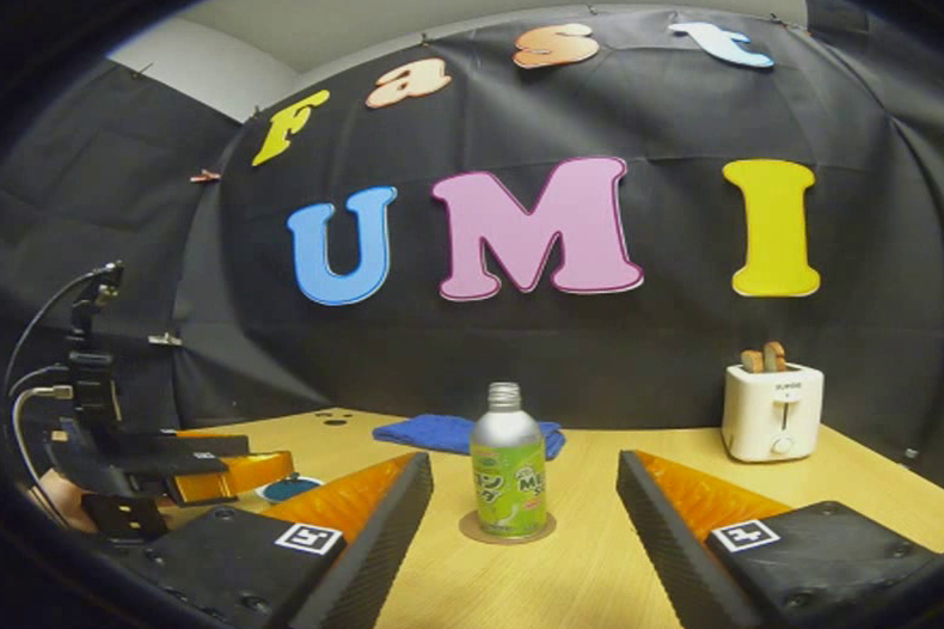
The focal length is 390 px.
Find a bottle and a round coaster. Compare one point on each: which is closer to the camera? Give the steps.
Bottle: pixel (507, 449), depth ≈ 35.1 cm
Round coaster: pixel (470, 529), depth ≈ 38.6 cm
Depths: 35.1 < 38.6
Closer to the camera: bottle
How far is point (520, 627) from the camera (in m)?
0.215
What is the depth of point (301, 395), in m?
1.040
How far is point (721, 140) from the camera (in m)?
0.620
